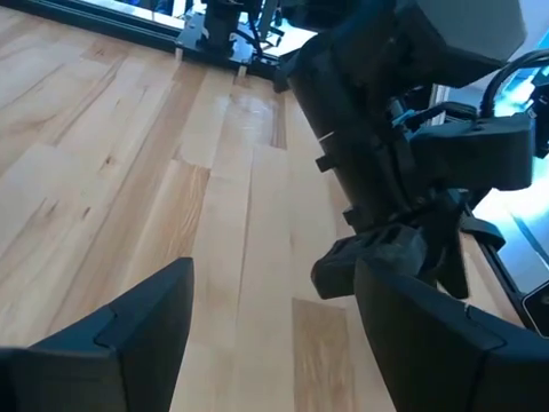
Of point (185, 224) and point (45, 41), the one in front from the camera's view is point (185, 224).
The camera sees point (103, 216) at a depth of 31 centimeters.
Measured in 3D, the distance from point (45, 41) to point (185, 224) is 41 centimeters.
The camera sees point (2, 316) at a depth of 22 centimeters.
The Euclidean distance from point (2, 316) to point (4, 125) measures 23 centimeters.
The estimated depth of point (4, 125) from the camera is 36 centimeters.
